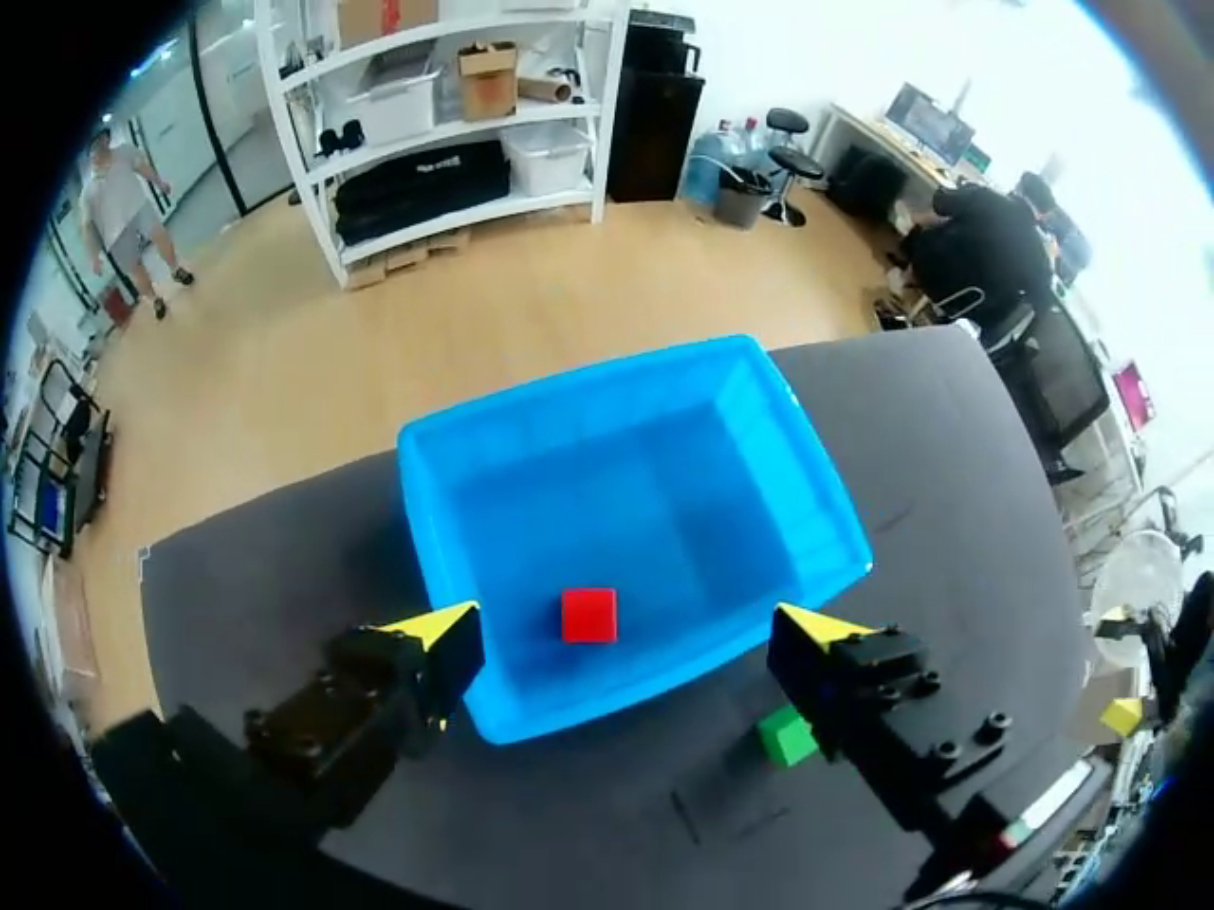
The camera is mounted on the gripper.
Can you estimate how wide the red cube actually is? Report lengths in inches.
1.2
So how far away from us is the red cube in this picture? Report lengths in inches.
7.9
